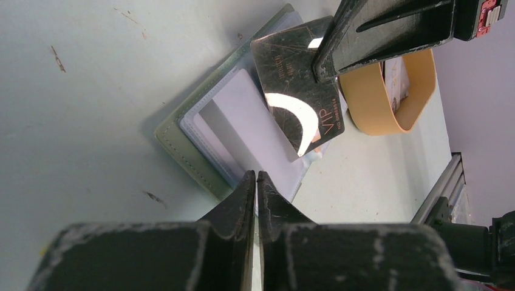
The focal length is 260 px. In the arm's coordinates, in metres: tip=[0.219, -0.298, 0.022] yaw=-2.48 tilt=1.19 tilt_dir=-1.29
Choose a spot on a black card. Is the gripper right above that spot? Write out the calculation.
Black card: at (303, 100)
Going straight down, the gripper lands at: (237, 178)
Gap right in the image ~ 0.037 m
Gap up in the image ~ 0.054 m
Image right, in the arm's axes = (cos(yaw), sin(yaw)) = (cos(-2.48), sin(-2.48)) = (-0.789, -0.614)
Image up, in the arm's axes = (-sin(yaw), cos(yaw)) = (0.614, -0.789)
Move = gap right * image right + gap up * image up = 0.037 * (-0.789, -0.614) + 0.054 * (0.614, -0.789) = (0.004, -0.065) m
New position = tip + move = (0.219, -0.298) + (0.004, -0.065) = (0.223, -0.363) m
Length of the move = sqrt(0.004**2 + (-0.065)**2) = 0.065 m
Lined up (within 0.02 m)? 0.065 >= 0.02, so no
